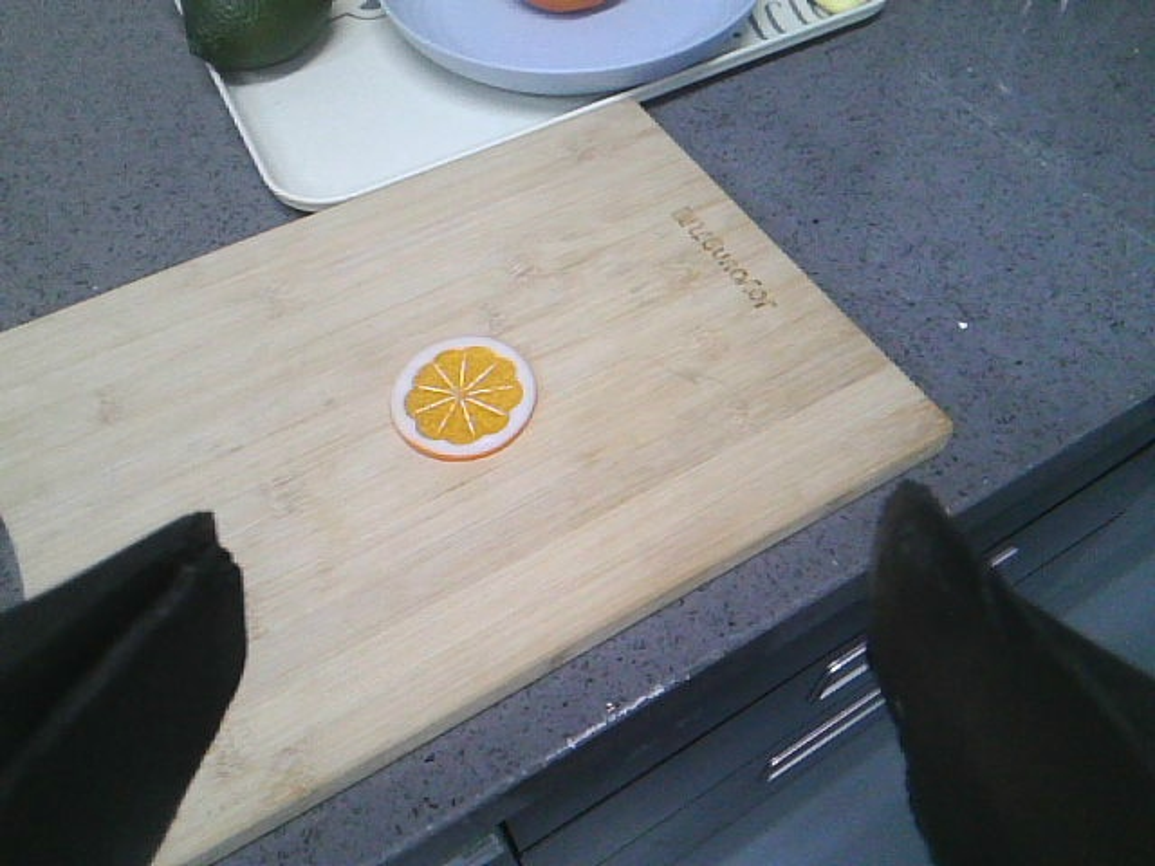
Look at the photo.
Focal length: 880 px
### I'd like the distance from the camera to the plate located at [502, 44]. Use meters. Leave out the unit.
0.508

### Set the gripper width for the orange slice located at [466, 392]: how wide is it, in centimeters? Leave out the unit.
5.6

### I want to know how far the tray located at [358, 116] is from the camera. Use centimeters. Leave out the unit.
47.6

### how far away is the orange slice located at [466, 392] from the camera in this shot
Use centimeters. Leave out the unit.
35.1

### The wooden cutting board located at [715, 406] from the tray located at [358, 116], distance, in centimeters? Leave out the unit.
26.4

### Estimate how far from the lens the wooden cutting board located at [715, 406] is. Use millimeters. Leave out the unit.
348

